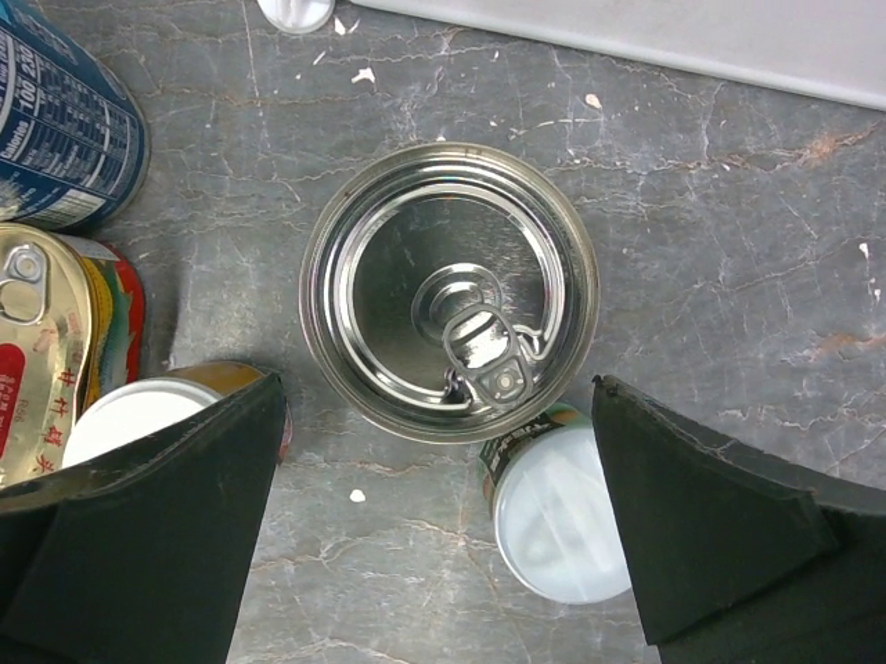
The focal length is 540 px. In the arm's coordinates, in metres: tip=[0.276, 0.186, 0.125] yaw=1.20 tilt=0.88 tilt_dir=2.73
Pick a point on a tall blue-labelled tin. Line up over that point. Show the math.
Tall blue-labelled tin: at (75, 148)
Where the gripper would land: (434, 390)
Error right in the image ≈ -0.131 m
Error up in the image ≈ 0.085 m
Image right, in the arm's axes = (cos(yaw), sin(yaw)) = (cos(1.20), sin(1.20)) = (0.362, 0.932)
Image up, in the arm's axes = (-sin(yaw), cos(yaw)) = (-0.932, 0.362)
Move = error right · image right + error up · image up = -0.131 · (0.362, 0.932) + 0.085 · (-0.932, 0.362) = (-0.127, -0.091) m
New position = tip + move = (0.276, 0.186) + (-0.127, -0.091) = (0.149, 0.095) m
Length of the move = √((-0.127)² + (-0.091)²) = 0.156 m
Already lined up (within 0.02 m)? 0.156 ≥ 0.02, so no
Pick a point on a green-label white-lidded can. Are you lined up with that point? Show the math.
Green-label white-lidded can: at (546, 491)
Where the gripper would land: (434, 390)
Error right in the image ≈ 0.044 m
Error up in the image ≈ -0.043 m
Image right, in the arm's axes = (cos(yaw), sin(yaw)) = (cos(1.20), sin(1.20)) = (0.362, 0.932)
Image up, in the arm's axes = (-sin(yaw), cos(yaw)) = (-0.932, 0.362)
Move = error right · image right + error up · image up = 0.044 · (0.362, 0.932) + (-0.043) · (-0.932, 0.362) = (0.056, 0.025) m
New position = tip + move = (0.276, 0.186) + (0.056, 0.025) = (0.332, 0.211) m
Length of the move = √(0.056² + 0.025²) = 0.061 m
Lined up (within 0.02 m)? 0.061 ≥ 0.02, so no
